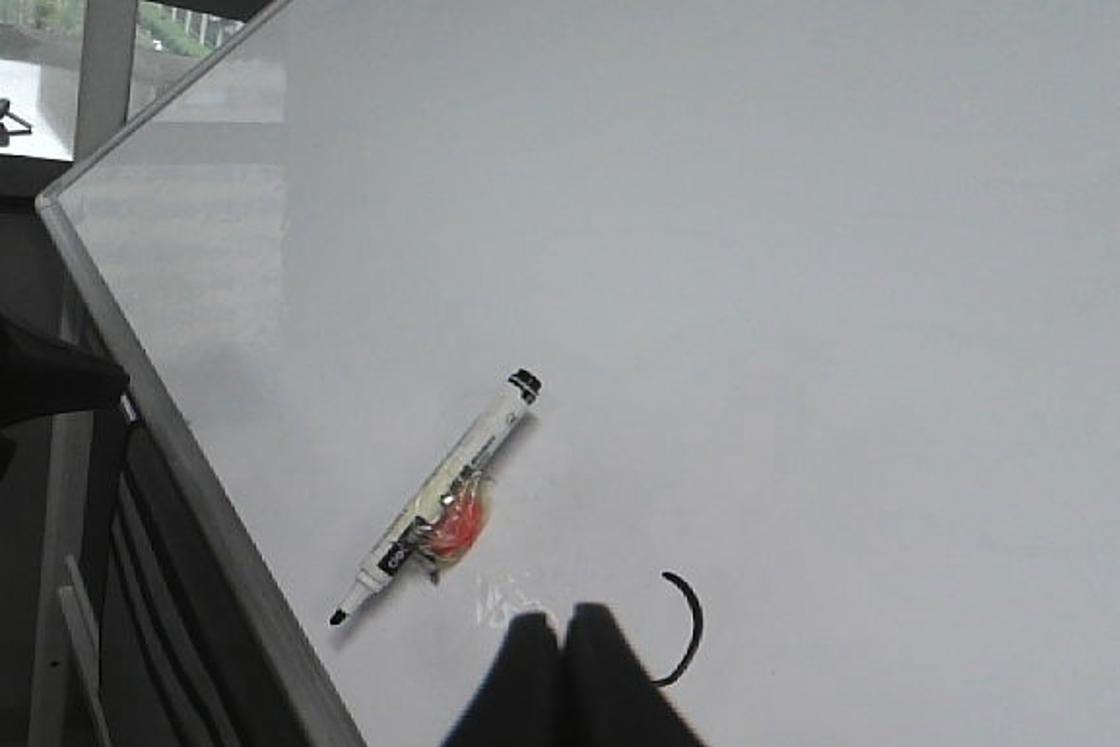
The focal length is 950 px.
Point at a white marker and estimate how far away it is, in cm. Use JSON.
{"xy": [482, 441], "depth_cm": 42.1}
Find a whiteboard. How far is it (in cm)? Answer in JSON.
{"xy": [822, 247], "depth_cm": 42.7}
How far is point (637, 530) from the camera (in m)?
0.39
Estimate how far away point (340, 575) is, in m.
0.45
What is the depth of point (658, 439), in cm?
41.2
